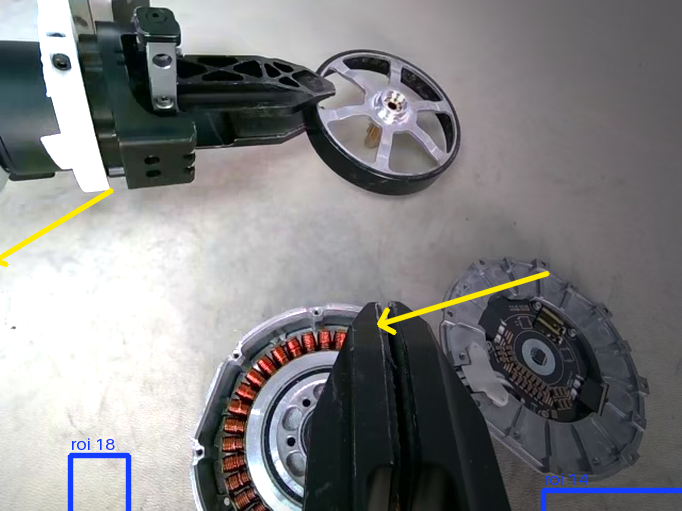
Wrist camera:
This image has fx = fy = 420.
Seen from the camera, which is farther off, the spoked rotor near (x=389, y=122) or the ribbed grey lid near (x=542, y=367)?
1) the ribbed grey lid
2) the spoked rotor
2)
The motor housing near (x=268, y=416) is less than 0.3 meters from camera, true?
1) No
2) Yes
2)
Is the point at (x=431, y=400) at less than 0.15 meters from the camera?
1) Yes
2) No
1)
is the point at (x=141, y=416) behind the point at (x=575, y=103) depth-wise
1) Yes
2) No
2)
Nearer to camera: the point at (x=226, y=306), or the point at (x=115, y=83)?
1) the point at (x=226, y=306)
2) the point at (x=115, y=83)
2)
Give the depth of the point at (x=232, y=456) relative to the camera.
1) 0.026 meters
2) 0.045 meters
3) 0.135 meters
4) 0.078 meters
3)
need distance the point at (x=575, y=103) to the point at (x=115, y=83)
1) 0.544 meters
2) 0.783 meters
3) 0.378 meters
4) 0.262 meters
4)
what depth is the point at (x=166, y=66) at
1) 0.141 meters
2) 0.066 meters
1)
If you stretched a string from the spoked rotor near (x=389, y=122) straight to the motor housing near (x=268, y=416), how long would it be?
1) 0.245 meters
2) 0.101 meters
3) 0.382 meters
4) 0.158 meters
4)
